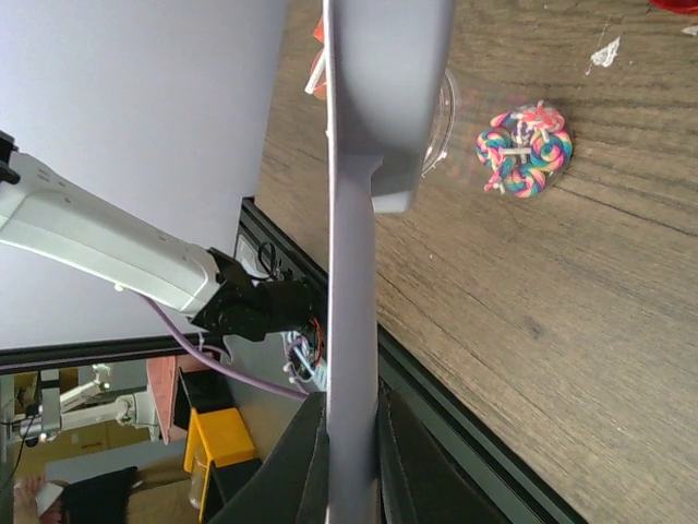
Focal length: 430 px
From the look of it, pixel column 414, row 129 is 9 centimetres from the camera.
In the real scene, pixel column 358, row 207 and pixel column 414, row 129 are separated by 2 centimetres, point to point.
Measured from the camera, the farther of pixel column 358, row 207 and pixel column 524, row 311 is pixel column 524, row 311.
